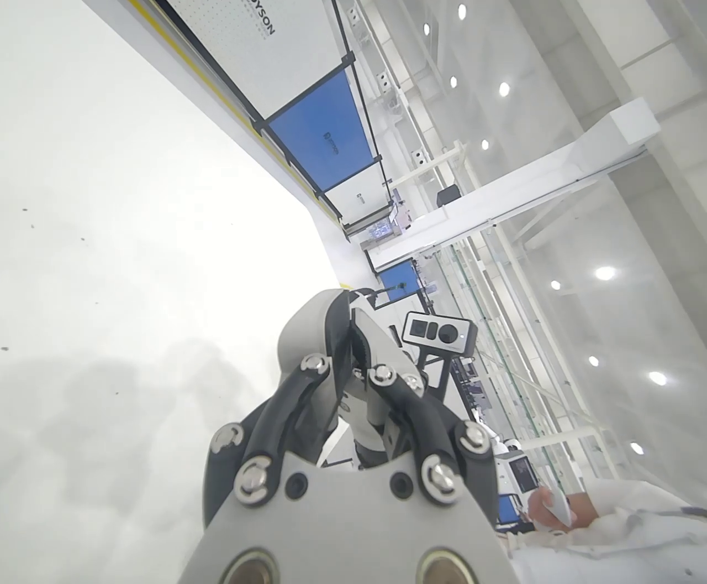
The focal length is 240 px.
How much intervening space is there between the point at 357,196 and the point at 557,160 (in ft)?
7.68

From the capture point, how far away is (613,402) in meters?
3.51

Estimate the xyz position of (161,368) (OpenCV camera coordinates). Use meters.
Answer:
(-0.146, 0.054, 0.193)

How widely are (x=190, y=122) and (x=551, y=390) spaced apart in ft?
18.97

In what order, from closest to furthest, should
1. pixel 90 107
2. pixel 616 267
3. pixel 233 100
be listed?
pixel 90 107
pixel 233 100
pixel 616 267

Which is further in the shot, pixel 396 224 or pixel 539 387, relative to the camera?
pixel 539 387

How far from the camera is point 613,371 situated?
3.39m

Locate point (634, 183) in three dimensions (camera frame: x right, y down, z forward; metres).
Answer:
(3.133, -1.277, 2.683)

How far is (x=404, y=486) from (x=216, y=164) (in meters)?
0.45

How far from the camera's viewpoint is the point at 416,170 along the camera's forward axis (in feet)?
13.30

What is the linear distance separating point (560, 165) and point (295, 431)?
401.3cm

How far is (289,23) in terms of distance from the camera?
51.19 inches

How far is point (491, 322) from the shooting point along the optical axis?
4.61 meters

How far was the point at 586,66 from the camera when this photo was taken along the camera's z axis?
2721 mm

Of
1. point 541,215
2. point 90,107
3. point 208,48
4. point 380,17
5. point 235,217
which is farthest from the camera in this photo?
point 380,17

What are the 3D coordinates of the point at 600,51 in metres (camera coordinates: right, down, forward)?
(2.632, -2.602, 2.572)

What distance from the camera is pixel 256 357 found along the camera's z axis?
0.29m

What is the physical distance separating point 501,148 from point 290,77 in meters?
3.61

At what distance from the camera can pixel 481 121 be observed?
388.9 centimetres

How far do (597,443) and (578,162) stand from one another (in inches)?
158.82

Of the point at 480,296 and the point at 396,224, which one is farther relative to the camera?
the point at 480,296

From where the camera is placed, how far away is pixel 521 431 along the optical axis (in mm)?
4377

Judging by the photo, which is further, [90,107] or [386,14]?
[386,14]
